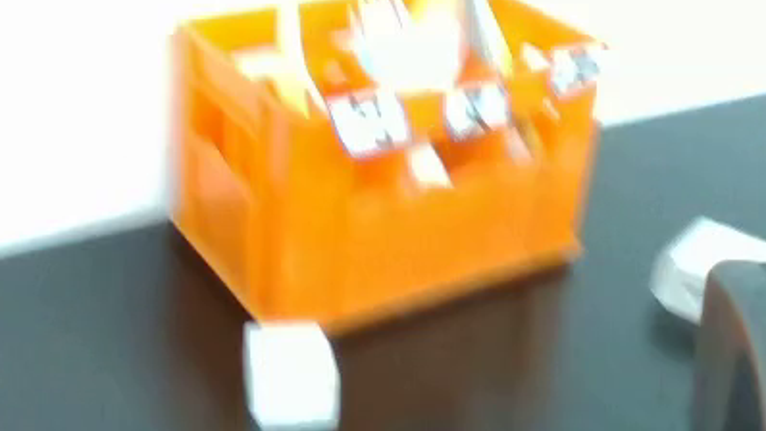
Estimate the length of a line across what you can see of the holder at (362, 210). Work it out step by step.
Physical size ≈ 23.3 cm
Edge pixels: (174, 157), (591, 157)
Apparent size = 591 − 174 = 417 px
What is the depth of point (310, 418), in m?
0.528
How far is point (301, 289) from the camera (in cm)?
57.5
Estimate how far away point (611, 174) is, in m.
0.773
